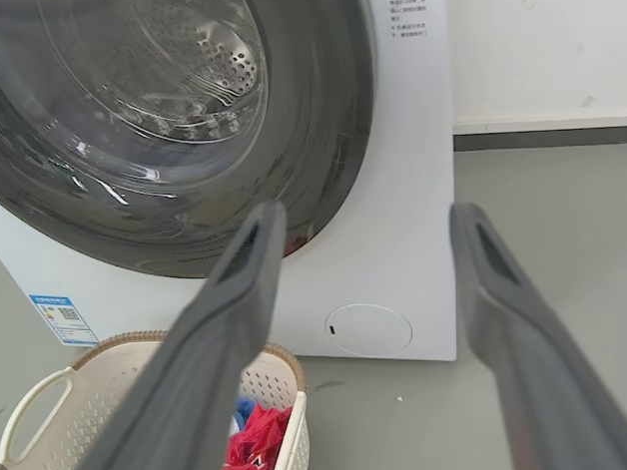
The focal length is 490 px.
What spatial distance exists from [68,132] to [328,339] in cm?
40.9

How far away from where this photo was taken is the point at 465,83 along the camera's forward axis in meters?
0.99

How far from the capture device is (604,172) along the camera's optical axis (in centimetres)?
94.9

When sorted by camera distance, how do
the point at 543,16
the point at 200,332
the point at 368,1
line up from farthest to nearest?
the point at 543,16
the point at 368,1
the point at 200,332

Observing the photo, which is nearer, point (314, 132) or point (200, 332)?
point (200, 332)

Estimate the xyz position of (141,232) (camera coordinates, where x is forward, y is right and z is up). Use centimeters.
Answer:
(56.0, -18.8, 0.5)

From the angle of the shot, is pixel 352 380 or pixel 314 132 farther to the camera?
pixel 352 380

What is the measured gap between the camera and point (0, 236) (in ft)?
2.22

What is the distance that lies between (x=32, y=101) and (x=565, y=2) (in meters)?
0.89

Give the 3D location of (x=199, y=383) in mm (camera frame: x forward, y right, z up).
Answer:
(79, -17, -22)

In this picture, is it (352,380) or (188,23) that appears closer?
(188,23)

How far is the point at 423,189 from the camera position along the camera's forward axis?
1.602 feet

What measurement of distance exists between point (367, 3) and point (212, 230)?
27.8 centimetres

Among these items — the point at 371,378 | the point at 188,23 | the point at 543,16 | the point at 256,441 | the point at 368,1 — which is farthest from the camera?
the point at 543,16

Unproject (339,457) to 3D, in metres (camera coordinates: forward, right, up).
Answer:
(0.631, 0.033, -0.273)

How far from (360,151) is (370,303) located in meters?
0.26

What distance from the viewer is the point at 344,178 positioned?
434 millimetres

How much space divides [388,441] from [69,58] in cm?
57.5

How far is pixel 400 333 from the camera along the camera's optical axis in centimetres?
64.6

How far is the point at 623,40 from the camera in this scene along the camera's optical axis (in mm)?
877

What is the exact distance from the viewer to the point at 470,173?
1.04 metres

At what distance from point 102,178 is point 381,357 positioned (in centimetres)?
41.9

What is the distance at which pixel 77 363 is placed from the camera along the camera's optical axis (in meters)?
0.62
